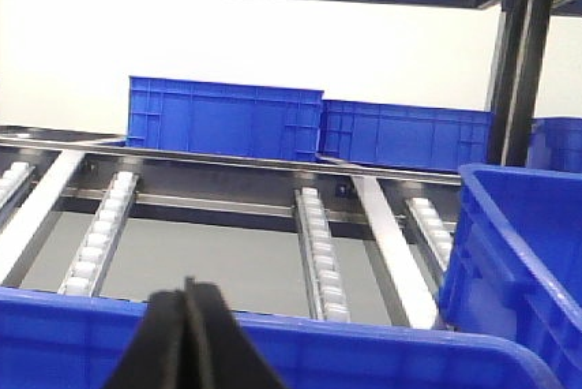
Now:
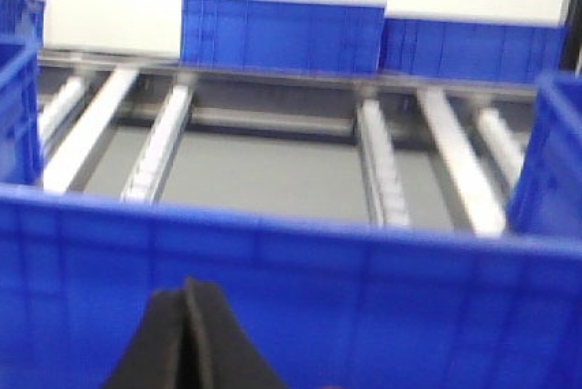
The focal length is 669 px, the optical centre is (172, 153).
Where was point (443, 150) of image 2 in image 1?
[378, 237]
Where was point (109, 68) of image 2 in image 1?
[55, 148]
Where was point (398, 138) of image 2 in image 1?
[336, 224]
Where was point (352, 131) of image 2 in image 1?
[292, 218]
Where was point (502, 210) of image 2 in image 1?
[434, 300]
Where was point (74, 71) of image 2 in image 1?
[19, 151]
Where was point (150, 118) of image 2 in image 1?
[94, 203]
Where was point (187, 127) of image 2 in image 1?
[131, 213]
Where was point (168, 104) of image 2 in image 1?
[112, 189]
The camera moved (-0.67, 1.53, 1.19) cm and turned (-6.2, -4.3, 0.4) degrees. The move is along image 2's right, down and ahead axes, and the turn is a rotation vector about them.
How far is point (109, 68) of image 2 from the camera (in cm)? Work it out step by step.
Same point in image 1: (55, 148)
Lens distortion: small
With the camera's turn undone = (55, 148) rotated by (6.2, 4.3, -0.4) degrees = (105, 76)
Shift in y = 76 - 68 = 8 px, too small to triangulate
Depth: about 111.5 cm
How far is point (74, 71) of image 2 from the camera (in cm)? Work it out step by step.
Same point in image 1: (19, 151)
Lens distortion: small
With the camera's turn undone = (19, 151) rotated by (6.2, 4.3, -0.4) degrees = (70, 80)
Shift in y = 80 - 71 = 9 px, too small to triangulate
Depth: about 112.1 cm
